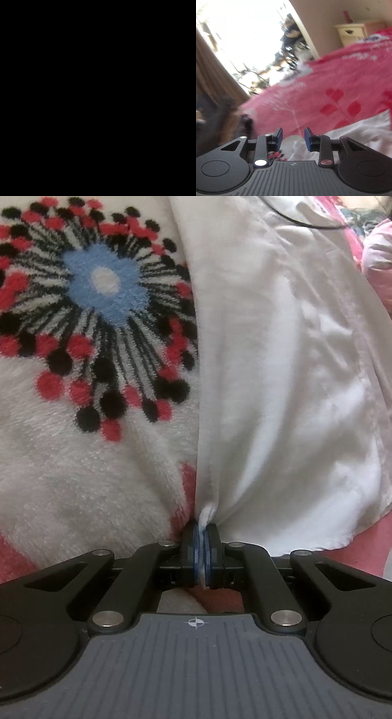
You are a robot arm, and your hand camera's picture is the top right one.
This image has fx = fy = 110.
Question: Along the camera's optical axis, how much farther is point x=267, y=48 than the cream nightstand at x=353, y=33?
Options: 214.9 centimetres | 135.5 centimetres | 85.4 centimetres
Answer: 135.5 centimetres

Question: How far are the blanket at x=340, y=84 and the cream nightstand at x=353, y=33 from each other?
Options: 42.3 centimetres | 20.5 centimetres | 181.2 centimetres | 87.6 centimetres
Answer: 87.6 centimetres

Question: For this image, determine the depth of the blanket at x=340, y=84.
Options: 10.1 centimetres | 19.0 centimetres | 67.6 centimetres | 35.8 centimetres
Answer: 35.8 centimetres

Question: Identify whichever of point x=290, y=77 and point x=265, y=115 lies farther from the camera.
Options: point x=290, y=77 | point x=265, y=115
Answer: point x=290, y=77

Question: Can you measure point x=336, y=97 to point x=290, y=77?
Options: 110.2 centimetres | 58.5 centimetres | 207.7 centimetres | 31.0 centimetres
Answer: 31.0 centimetres

